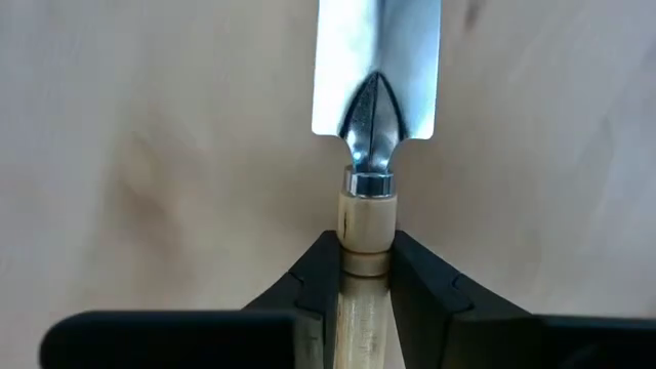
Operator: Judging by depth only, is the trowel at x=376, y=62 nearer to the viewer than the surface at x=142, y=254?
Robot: Yes.
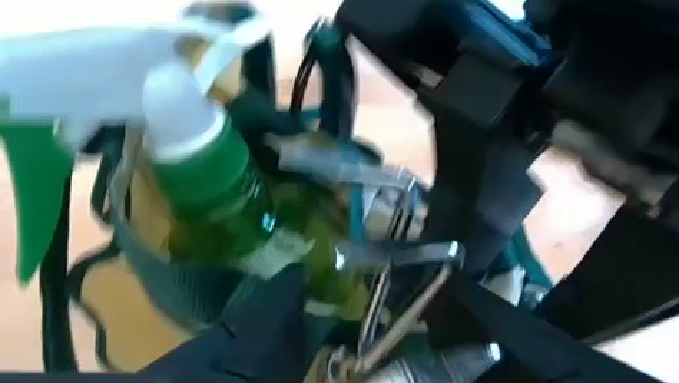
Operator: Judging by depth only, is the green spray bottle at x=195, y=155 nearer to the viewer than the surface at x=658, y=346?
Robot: Yes.
